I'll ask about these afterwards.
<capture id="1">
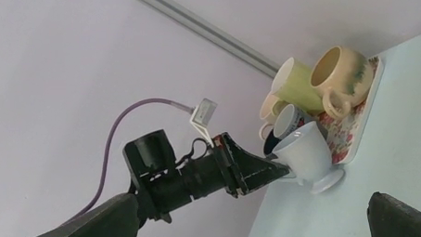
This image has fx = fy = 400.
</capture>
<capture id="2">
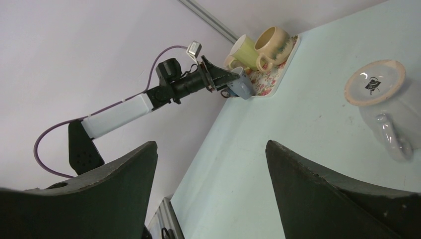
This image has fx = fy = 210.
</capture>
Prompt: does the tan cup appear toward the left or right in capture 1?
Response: Right

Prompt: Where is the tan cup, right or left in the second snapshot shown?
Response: Right

